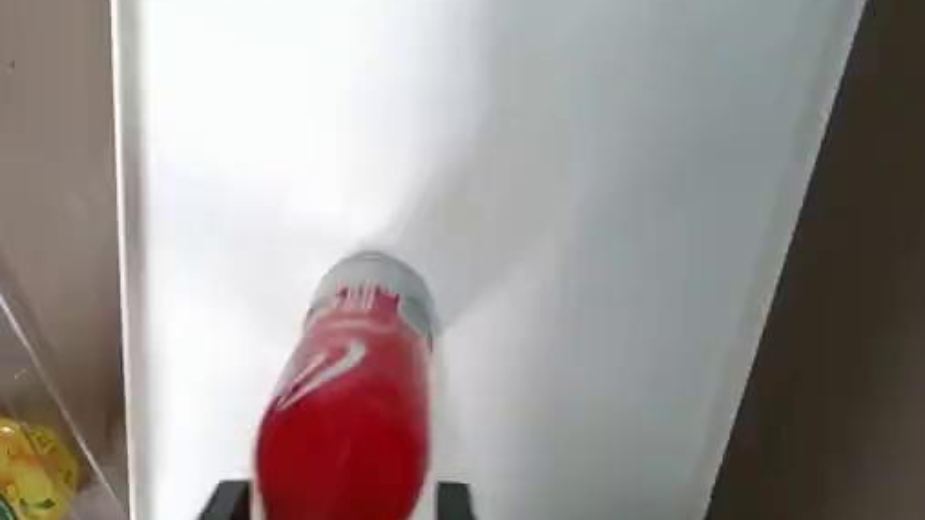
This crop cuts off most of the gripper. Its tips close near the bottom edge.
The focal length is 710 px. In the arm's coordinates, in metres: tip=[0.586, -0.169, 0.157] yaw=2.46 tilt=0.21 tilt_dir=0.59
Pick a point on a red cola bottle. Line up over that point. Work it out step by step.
Red cola bottle: pixel (345, 426)
Going straight down, the gripper lands at: (345, 518)
Error right in the image ≈ -0.002 m
Error up in the image ≈ 0.011 m
Image right, in the arm's axes = (cos(yaw), sin(yaw)) = (cos(2.46), sin(2.46)) = (-0.777, 0.630)
Image up, in the arm's axes = (-sin(yaw), cos(yaw)) = (-0.630, -0.777)
Move = error right × image right + error up × image up = -0.002 × (-0.777, 0.630) + 0.011 × (-0.630, -0.777) = (-0.005, -0.010) m
Target = tip + move = (0.586, -0.169) + (-0.005, -0.010) = (0.581, -0.179) m
Distance to move = √((-0.005)² + (-0.010)²) = 0.011 m
Lined up before moving (within 0.02 m)? 0.011 < 0.02, so yes
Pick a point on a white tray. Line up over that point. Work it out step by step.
White tray: pixel (617, 115)
Going straight down, the gripper lands at: (345, 518)
Error right in the image ≈ 0.086 m
Error up in the image ≈ 0.074 m
Image right, in the arm's axes = (cos(yaw), sin(yaw)) = (cos(2.46), sin(2.46)) = (-0.777, 0.630)
Image up, in the arm's axes = (-sin(yaw), cos(yaw)) = (-0.630, -0.777)
Move = error right × image right + error up × image up = 0.086 × (-0.777, 0.630) + 0.074 × (-0.630, -0.777) = (-0.113, -0.003) m
Target = tip + move = (0.586, -0.169) + (-0.113, -0.003) = (0.473, -0.172) m
Distance to move = √((-0.113)² + (-0.003)²) = 0.113 m
Lined up before moving (within 0.02 m)? 0.113 ≥ 0.02, so no
